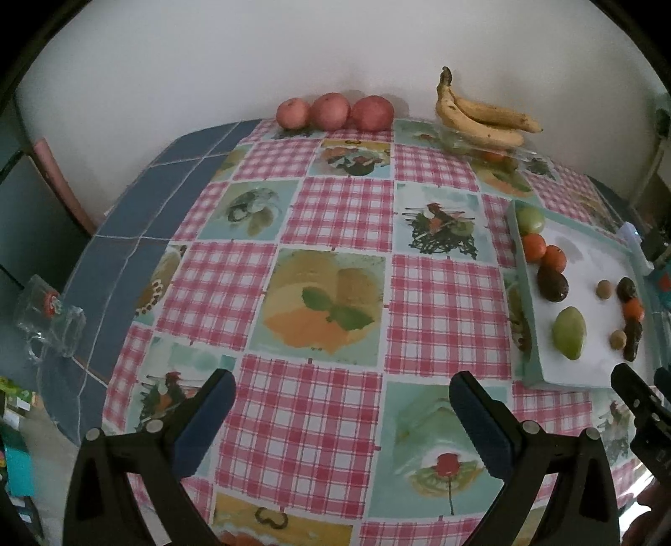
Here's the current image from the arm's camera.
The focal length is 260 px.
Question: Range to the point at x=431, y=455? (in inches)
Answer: about 6.5 inches

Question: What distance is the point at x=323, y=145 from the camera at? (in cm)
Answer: about 38.2 centimeters

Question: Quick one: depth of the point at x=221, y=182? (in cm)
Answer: about 35.7 centimeters

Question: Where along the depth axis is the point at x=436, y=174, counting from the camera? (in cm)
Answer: about 32.6 centimeters

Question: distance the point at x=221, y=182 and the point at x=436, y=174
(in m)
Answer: about 0.333 meters

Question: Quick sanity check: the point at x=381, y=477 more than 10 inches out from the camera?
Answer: no

